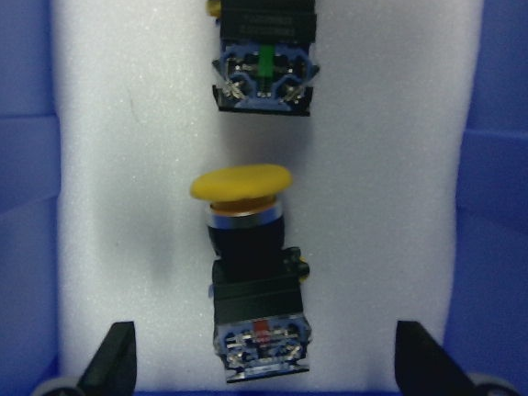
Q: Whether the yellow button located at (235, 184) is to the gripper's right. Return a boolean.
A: false
